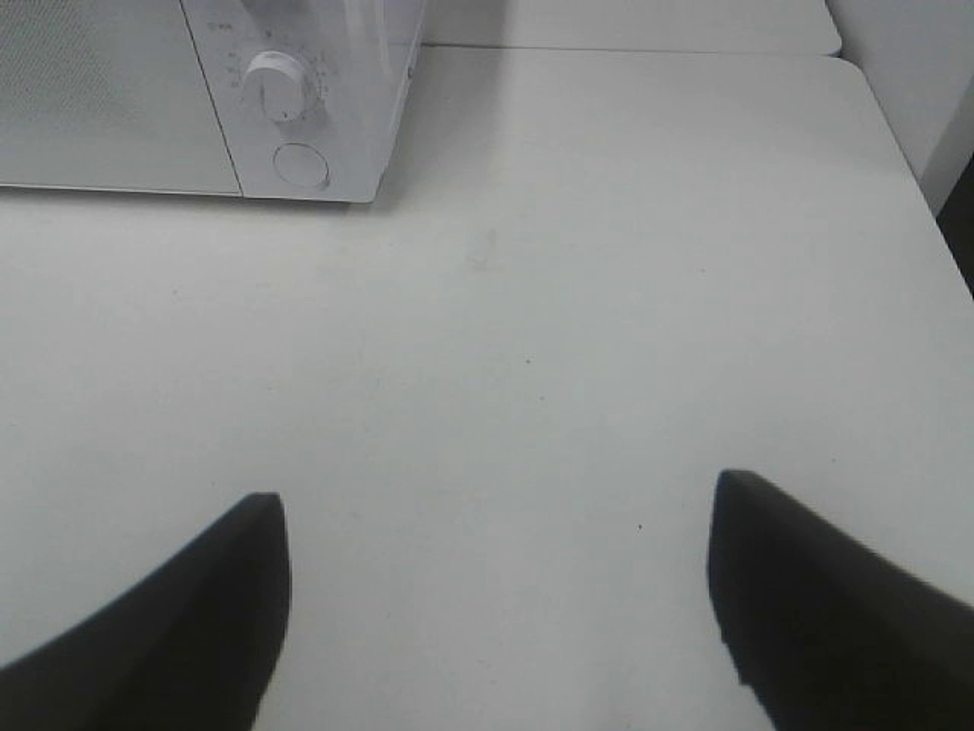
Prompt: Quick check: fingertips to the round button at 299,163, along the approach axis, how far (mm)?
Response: ~403 mm.

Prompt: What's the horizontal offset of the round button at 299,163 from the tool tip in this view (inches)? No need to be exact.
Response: 4 in to the left.

